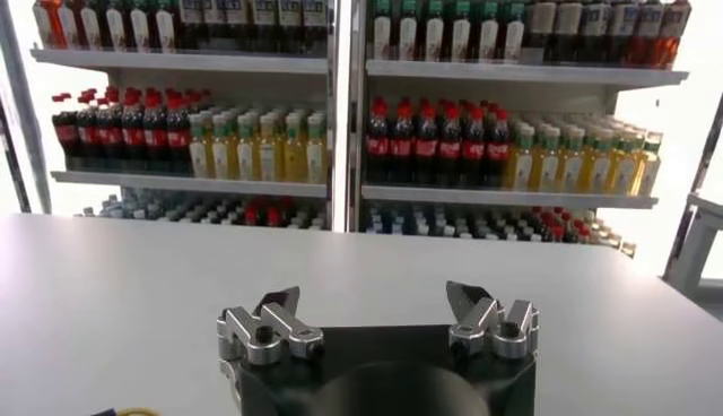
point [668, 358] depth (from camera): 35.8 centimetres
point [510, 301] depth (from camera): 44.6 centimetres
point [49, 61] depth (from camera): 111.0 centimetres
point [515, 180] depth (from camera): 111.4 centimetres
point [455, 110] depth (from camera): 108.9 centimetres
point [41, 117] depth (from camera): 180.9 centimetres
